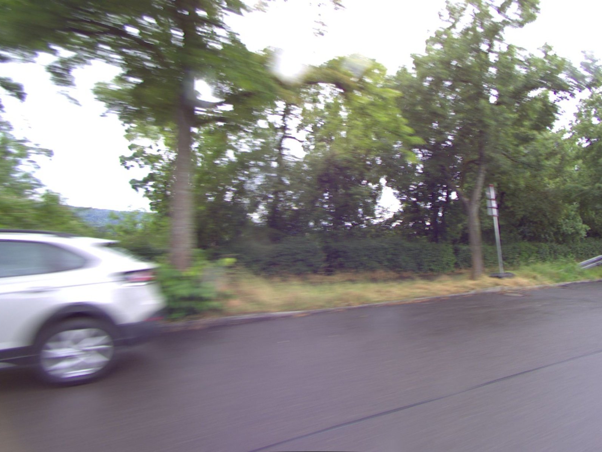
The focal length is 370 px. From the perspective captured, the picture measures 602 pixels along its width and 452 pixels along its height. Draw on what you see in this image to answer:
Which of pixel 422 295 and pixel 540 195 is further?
pixel 540 195

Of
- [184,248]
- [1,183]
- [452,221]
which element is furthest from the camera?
[452,221]

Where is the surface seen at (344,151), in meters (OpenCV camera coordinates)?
(1.29, -2.11, 10.94)

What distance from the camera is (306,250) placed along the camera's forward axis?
12.3 meters

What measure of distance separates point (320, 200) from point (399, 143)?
5.83 m

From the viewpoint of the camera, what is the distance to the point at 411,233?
648 inches

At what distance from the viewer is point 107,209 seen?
2235 centimetres

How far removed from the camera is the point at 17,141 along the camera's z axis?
15.4 meters

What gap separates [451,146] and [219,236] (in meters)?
7.69

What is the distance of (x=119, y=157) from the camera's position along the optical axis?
19111 mm

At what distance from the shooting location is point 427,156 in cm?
1052

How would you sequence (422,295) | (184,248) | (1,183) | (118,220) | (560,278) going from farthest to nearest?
1. (118,220)
2. (1,183)
3. (560,278)
4. (422,295)
5. (184,248)

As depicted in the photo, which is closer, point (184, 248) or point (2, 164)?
point (184, 248)

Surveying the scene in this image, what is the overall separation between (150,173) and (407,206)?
1334 cm

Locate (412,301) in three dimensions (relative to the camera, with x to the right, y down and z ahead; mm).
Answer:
(2550, 1666, 8366)

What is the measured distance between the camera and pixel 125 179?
20443 millimetres

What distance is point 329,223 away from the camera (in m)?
13.9

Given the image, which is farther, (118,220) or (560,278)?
(118,220)

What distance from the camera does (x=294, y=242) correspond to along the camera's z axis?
40.1ft

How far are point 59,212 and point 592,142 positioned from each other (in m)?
19.4

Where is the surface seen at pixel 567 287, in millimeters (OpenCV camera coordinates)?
(7818, 1721, 10522)

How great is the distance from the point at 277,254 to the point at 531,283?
25.7 feet

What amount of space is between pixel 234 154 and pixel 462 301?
7.83 metres
